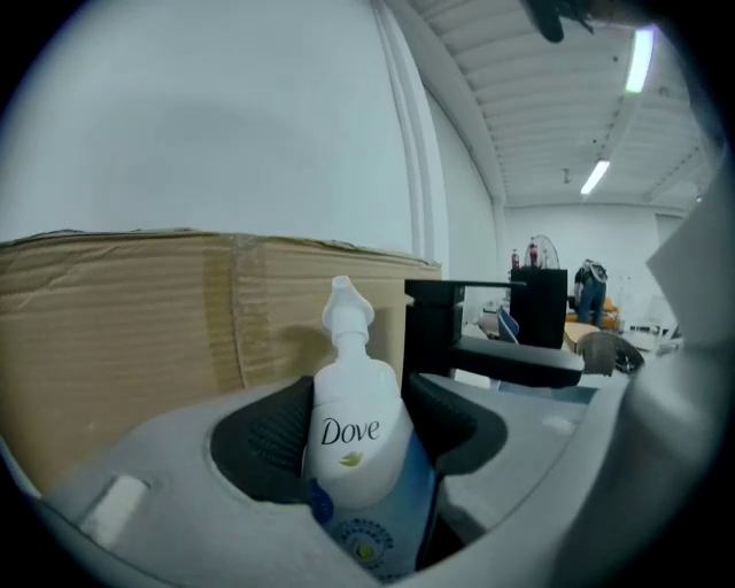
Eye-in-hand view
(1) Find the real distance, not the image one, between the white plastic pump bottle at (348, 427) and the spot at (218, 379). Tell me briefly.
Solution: Estimated: 8.9 centimetres.
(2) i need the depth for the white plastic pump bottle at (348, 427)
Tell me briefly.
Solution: Roughly 6.3 centimetres.
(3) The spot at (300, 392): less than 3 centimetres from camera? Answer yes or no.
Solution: no
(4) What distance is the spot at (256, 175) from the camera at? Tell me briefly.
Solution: 11.9 centimetres from the camera.
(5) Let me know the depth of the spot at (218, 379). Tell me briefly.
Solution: About 8.4 centimetres from the camera.
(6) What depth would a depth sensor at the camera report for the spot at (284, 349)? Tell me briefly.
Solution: Approximately 11.6 centimetres.
